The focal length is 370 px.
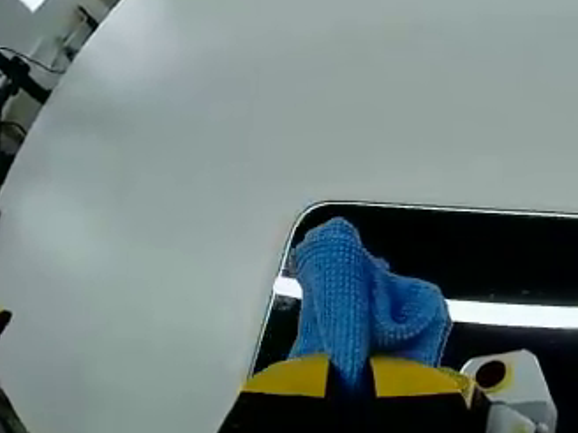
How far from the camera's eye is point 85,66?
1.880 ft

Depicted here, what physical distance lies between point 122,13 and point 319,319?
0.790m

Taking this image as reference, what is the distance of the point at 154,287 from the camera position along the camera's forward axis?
214 mm

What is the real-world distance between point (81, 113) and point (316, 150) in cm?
39.5

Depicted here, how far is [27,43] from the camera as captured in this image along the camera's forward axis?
11.382 feet

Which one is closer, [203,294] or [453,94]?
[453,94]

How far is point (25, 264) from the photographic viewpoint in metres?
0.337

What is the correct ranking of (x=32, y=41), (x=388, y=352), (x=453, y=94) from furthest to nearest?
(x=32, y=41)
(x=453, y=94)
(x=388, y=352)

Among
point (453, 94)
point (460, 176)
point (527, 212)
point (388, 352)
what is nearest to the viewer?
point (388, 352)

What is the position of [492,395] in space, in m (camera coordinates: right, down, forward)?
(0.064, 0.060, 0.097)

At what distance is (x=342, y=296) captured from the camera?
0.110 m

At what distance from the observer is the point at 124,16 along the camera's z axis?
0.606m

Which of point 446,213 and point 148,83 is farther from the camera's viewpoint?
point 148,83

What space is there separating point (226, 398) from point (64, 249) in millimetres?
231

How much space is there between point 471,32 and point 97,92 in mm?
461

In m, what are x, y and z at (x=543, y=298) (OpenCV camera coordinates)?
(0.090, 0.031, 0.108)

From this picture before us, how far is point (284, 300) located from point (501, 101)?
14.2 centimetres

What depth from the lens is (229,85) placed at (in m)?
0.273

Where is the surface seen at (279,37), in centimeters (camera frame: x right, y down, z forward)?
(-1.0, -14.2, 27.3)

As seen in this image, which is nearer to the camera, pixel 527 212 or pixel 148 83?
pixel 527 212

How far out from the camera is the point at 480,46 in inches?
6.88

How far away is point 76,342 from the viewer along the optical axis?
0.233 meters

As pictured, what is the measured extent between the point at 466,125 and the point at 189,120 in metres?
0.203
